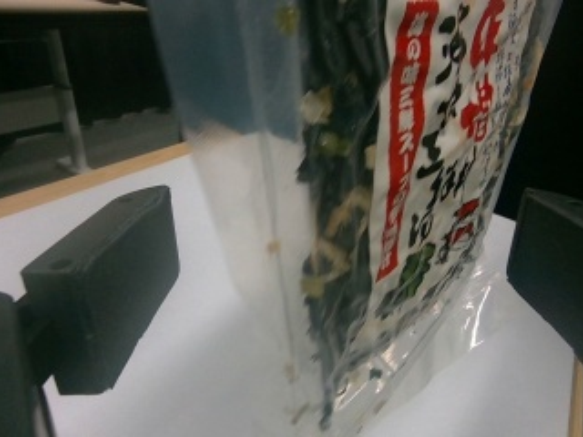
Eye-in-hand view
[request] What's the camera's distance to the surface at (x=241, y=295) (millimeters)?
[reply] Its depth is about 337 millimeters.
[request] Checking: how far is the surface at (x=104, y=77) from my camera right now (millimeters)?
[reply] About 2177 millimeters from the camera.
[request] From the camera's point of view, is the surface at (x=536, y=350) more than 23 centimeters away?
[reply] Yep.
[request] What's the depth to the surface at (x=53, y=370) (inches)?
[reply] It's about 2.7 inches away.
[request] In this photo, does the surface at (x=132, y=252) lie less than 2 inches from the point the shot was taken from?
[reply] Nope.
